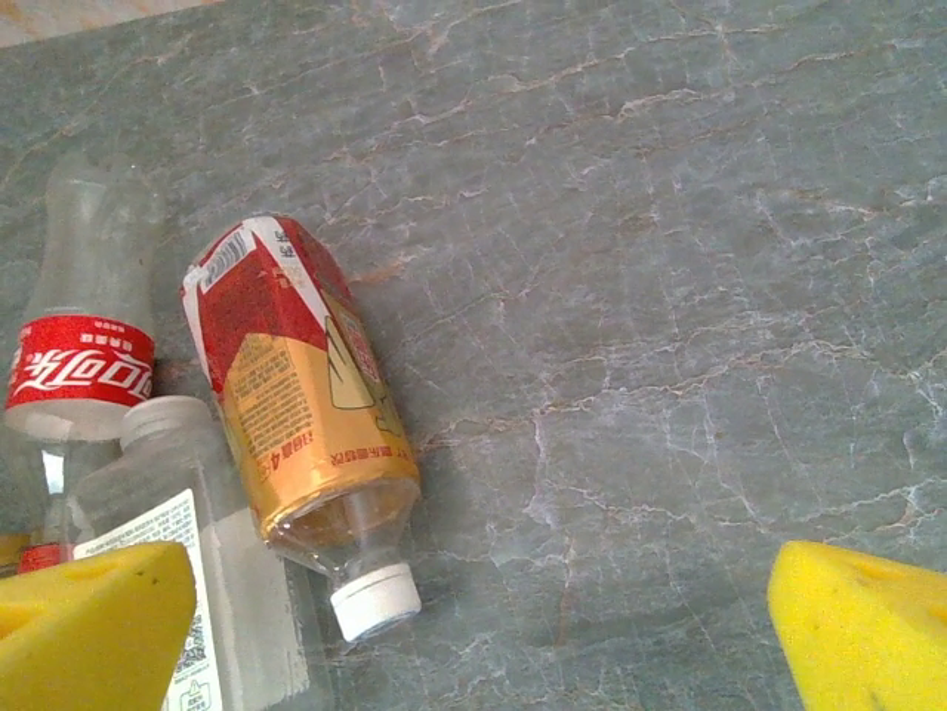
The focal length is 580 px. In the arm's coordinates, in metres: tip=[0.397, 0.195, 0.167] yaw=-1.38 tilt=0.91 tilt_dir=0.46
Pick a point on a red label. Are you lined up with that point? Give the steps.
Red label: at (70, 356)
Going straight down, the gripper lands at: (605, 587)
Error right in the picture ≈ -0.238 m
Error up in the picture ≈ 0.103 m
Picture right, in the arm's axes = (cos(yaw), sin(yaw)) = (cos(-1.38), sin(-1.38)) = (0.190, -0.982)
Picture up, in the arm's axes = (-sin(yaw), cos(yaw)) = (0.982, 0.190)
Move = error right × picture right + error up × picture up = -0.238 × (0.190, -0.982) + 0.103 × (0.982, 0.190) = (0.056, 0.253) m
Goal = tip + move = (0.397, 0.195) + (0.056, 0.253) = (0.453, 0.448) m
Distance to move = √(0.056² + 0.253²) = 0.259 m
Lined up (within 0.02 m)? 0.259 ≥ 0.02, so no
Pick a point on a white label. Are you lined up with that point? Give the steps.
White label: at (169, 522)
Going straight down, the gripper lands at: (605, 587)
Error right in the picture ≈ -0.165 m
Error up in the picture ≈ 0.024 m
Picture right, in the arm's axes = (cos(yaw), sin(yaw)) = (cos(-1.38), sin(-1.38)) = (0.190, -0.982)
Picture up, in the arm's axes = (-sin(yaw), cos(yaw)) = (0.982, 0.190)
Move = error right × picture right + error up × picture up = -0.165 × (0.190, -0.982) + 0.024 × (0.982, 0.190) = (-0.008, 0.167) m
Goal = tip + move = (0.397, 0.195) + (-0.008, 0.167) = (0.389, 0.362) m
Distance to move = √((-0.008)² + 0.167²) = 0.167 m
Lined up (within 0.02 m)? 0.167 ≥ 0.02, so no
